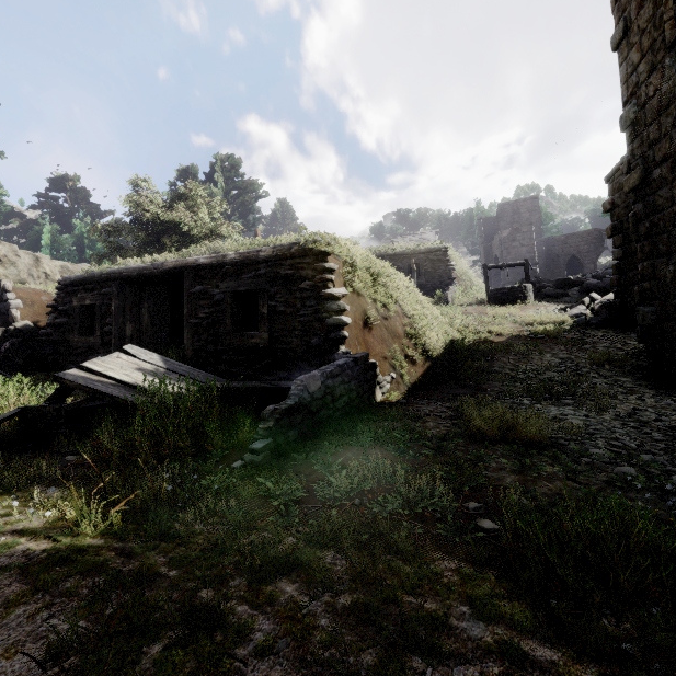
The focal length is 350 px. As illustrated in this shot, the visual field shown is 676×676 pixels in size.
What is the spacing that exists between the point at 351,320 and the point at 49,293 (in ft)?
37.2

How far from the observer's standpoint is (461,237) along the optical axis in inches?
2293

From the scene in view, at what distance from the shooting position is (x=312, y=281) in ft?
21.2

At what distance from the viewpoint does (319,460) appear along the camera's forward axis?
3.66m

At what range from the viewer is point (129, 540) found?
92.5 inches

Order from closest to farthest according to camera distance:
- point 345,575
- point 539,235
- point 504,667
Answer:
point 504,667, point 345,575, point 539,235

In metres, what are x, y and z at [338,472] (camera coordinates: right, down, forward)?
(0.00, 1.35, 3.52)

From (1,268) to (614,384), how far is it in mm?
24715

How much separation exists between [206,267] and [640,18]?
969 centimetres

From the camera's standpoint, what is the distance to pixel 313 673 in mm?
1439

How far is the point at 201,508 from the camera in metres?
2.78

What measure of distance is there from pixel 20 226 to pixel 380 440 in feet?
145

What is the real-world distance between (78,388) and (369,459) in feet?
13.5

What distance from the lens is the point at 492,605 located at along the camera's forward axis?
1.80m

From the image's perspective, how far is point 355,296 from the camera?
276 inches

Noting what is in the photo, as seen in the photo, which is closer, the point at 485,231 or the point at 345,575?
the point at 345,575

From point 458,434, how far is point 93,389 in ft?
16.2

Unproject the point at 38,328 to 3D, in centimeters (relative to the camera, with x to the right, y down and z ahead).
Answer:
(-906, -32, 1065)

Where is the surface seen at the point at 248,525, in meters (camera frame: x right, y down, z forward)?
(-0.66, 1.37, 2.59)

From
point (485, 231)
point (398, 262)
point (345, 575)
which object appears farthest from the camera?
point (485, 231)

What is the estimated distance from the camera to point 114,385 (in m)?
5.11

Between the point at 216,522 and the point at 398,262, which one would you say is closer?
the point at 216,522

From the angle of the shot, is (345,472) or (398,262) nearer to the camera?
(345,472)
